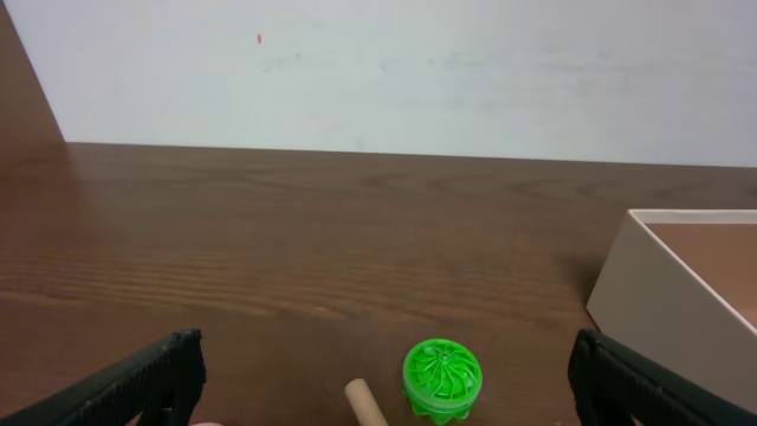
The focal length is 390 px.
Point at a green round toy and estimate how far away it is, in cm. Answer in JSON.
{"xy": [442, 376], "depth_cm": 24.2}
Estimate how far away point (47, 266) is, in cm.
36.3
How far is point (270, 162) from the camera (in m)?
0.576
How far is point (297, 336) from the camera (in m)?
0.302
